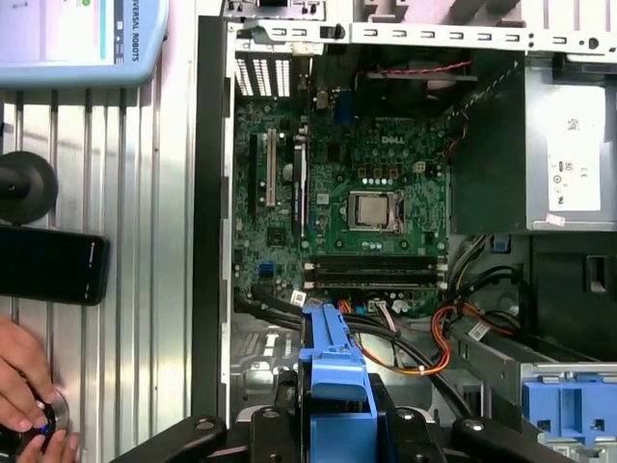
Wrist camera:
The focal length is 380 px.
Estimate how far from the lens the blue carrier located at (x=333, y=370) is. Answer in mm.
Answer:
125 millimetres
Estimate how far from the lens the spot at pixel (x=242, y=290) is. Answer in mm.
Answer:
426 millimetres
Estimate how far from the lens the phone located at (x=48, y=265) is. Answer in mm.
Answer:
425 millimetres
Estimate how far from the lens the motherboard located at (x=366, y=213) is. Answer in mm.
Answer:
430 millimetres
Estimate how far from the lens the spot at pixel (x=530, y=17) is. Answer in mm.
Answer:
472 millimetres
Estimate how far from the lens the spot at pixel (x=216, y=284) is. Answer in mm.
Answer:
274 millimetres
